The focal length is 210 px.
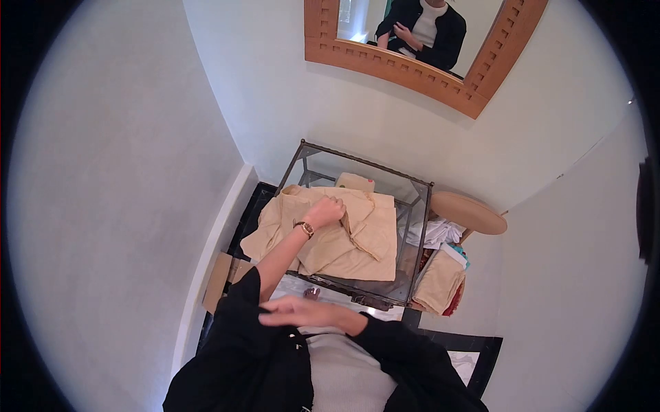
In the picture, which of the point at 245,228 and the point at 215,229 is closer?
the point at 215,229

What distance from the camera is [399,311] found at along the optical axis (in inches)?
54.64

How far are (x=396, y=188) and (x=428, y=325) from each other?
113.7 centimetres

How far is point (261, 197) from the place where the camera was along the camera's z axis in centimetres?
166.3

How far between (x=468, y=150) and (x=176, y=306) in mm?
1685

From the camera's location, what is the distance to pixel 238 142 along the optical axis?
1.138 meters

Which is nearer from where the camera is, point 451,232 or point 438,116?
point 438,116

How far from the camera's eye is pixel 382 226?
688 mm

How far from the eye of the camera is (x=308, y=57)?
20.23 inches

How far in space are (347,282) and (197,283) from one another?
0.933 m

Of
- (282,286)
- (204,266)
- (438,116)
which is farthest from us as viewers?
(282,286)

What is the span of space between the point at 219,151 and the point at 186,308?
38.22 inches

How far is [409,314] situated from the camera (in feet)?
4.454

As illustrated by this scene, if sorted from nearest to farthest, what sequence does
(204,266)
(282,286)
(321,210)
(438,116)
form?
1. (321,210)
2. (438,116)
3. (204,266)
4. (282,286)

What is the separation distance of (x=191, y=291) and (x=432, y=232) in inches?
54.46

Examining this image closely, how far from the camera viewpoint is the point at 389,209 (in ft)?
2.396

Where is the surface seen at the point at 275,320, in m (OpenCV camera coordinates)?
(-0.077, 0.158, 0.264)

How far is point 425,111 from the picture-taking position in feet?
1.897

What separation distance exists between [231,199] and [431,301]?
49.15 inches

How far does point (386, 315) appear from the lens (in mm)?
1359

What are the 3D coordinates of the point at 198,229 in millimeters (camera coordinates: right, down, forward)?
(-725, 108, 1006)

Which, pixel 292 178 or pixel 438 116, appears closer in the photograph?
pixel 438 116

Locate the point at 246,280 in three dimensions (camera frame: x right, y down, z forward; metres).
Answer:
(-0.149, 0.128, 0.344)
